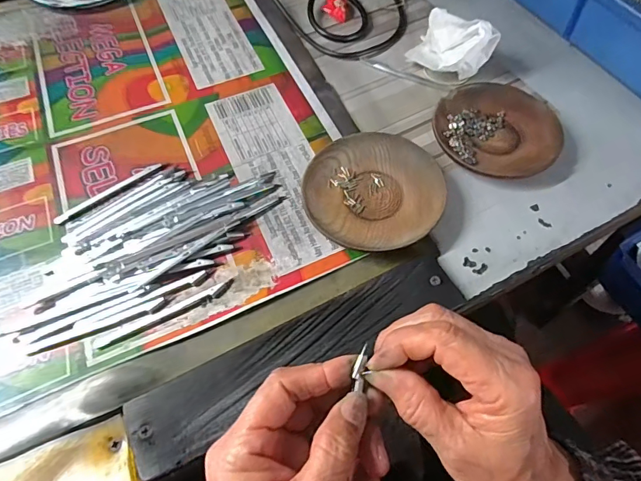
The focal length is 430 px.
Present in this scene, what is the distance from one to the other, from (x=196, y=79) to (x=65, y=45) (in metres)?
0.154

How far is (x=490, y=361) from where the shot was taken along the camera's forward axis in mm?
199

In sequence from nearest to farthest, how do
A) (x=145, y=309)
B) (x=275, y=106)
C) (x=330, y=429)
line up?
(x=330, y=429)
(x=145, y=309)
(x=275, y=106)

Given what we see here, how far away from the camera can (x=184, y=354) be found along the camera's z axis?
0.307 metres

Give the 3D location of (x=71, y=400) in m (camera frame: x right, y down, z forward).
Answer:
(-0.153, 0.099, 0.297)

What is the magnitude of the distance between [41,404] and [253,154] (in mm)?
233

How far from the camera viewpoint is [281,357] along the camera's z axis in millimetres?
298

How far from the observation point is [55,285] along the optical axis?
338 mm

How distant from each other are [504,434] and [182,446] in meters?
0.184

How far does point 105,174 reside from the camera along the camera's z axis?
0.393m

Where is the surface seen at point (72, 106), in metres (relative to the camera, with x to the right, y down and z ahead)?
(-0.234, -0.130, 0.437)

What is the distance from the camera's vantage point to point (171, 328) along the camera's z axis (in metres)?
0.318

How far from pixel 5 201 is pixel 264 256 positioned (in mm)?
221

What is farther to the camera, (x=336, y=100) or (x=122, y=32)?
(x=122, y=32)

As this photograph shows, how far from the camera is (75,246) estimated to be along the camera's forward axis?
35.0cm

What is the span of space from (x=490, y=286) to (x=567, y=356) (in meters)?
0.790

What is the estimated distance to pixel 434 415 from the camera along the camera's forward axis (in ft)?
0.693

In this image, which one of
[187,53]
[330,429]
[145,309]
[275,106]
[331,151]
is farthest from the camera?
[187,53]

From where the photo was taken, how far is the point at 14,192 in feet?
1.272

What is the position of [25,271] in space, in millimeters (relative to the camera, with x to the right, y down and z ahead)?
(-215, 21, 348)

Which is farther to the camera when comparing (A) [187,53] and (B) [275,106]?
(A) [187,53]

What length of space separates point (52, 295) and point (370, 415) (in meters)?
0.246

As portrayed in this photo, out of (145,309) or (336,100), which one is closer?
(145,309)
